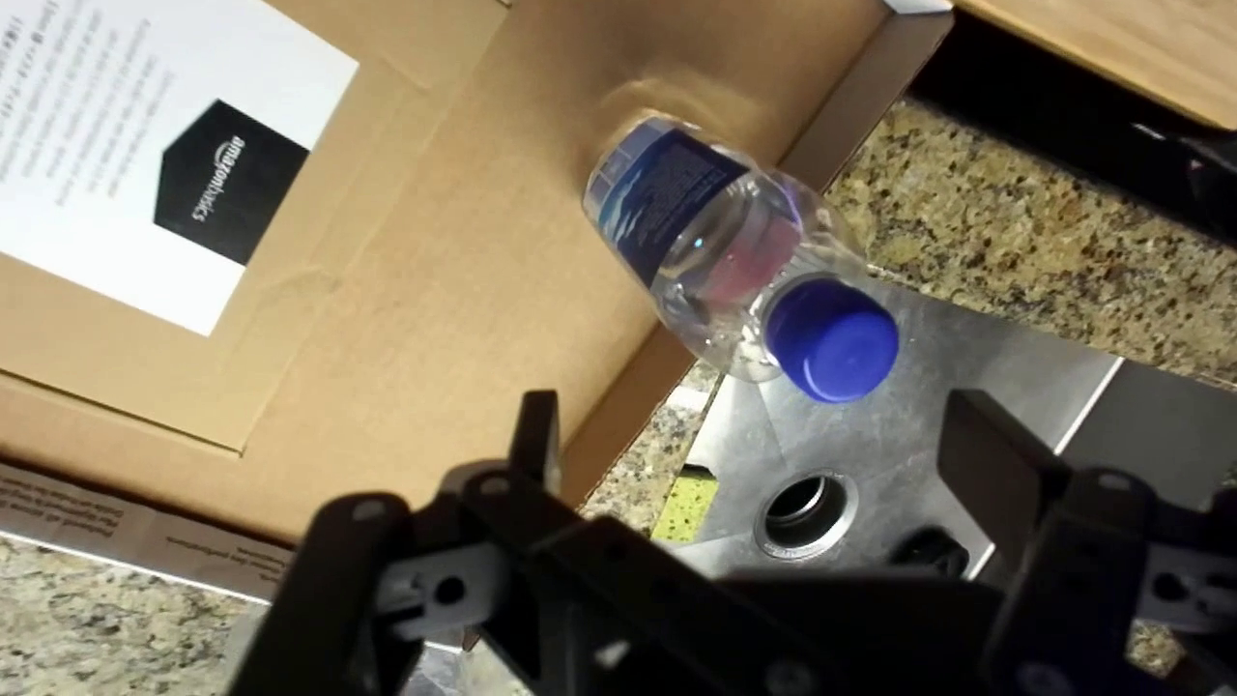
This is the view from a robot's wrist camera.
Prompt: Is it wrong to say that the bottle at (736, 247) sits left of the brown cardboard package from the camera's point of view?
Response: Yes

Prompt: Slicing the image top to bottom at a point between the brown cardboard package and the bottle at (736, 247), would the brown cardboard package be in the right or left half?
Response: Left

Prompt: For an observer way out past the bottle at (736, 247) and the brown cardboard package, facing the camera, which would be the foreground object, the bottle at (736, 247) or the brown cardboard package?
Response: The brown cardboard package

